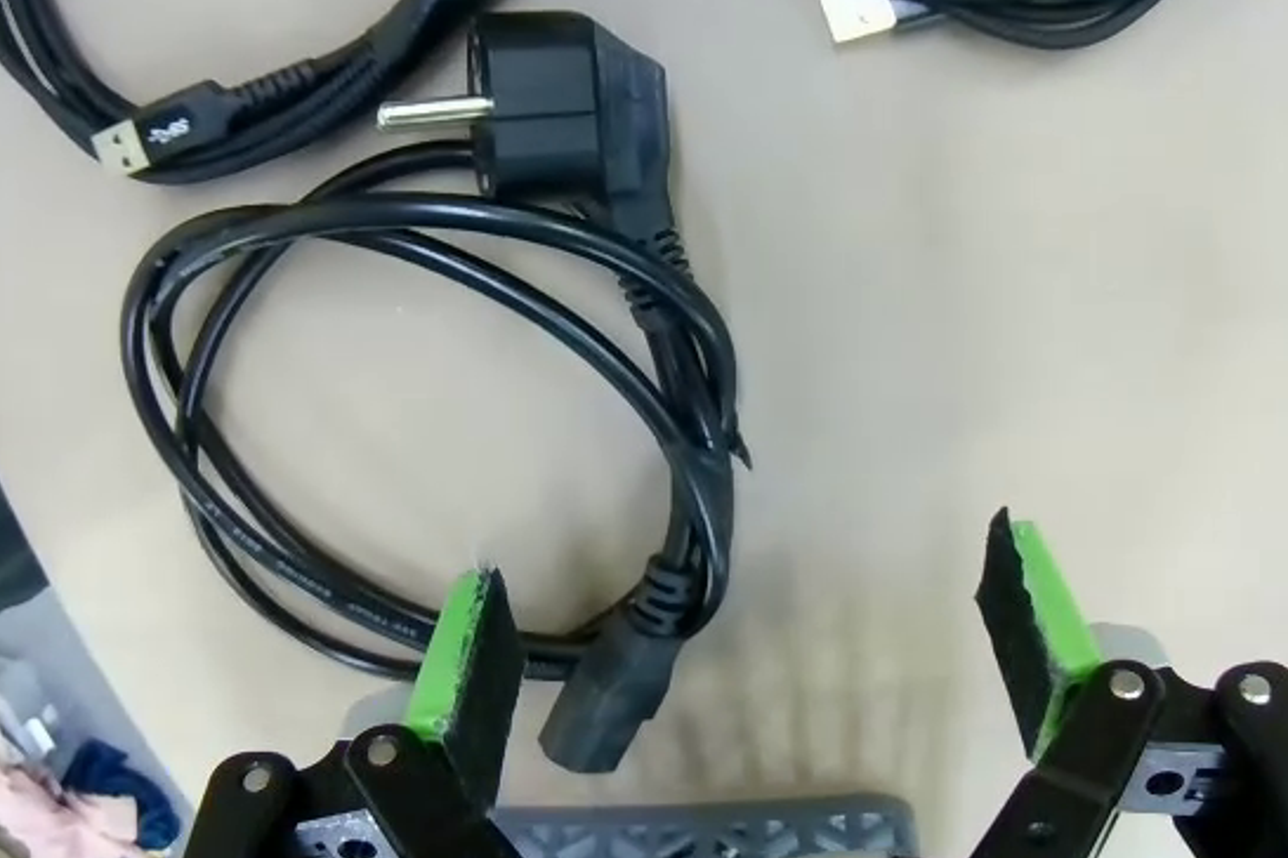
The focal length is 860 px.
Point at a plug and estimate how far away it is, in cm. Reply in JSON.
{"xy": [567, 111], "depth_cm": 14.6}
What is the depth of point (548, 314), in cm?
17.4
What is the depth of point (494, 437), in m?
0.209
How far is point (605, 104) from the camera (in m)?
0.152
